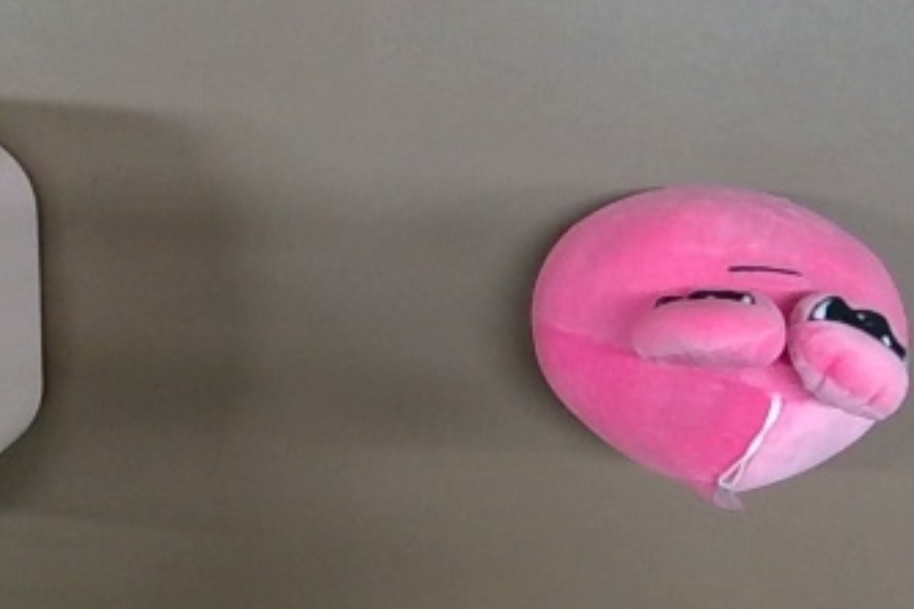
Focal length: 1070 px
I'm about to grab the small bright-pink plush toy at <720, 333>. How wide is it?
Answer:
16.6 cm
